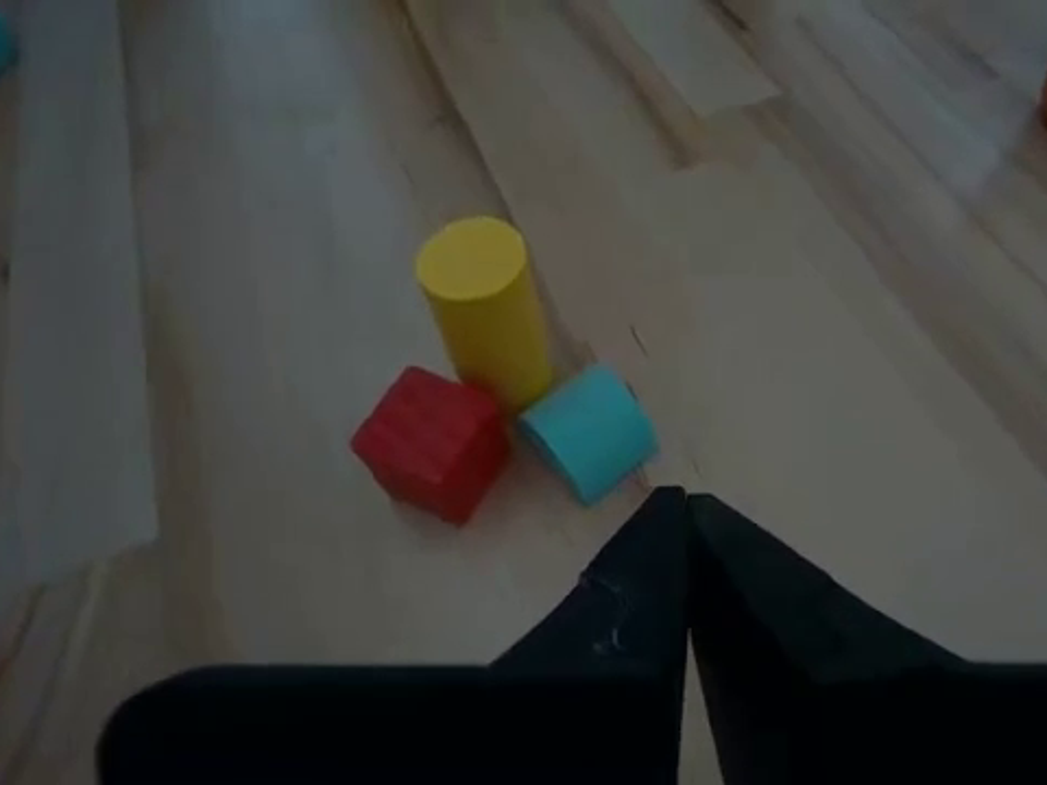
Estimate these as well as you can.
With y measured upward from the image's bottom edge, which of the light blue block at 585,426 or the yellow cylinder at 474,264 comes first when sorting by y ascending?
the light blue block
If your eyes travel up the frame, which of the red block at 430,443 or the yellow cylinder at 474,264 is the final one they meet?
the yellow cylinder
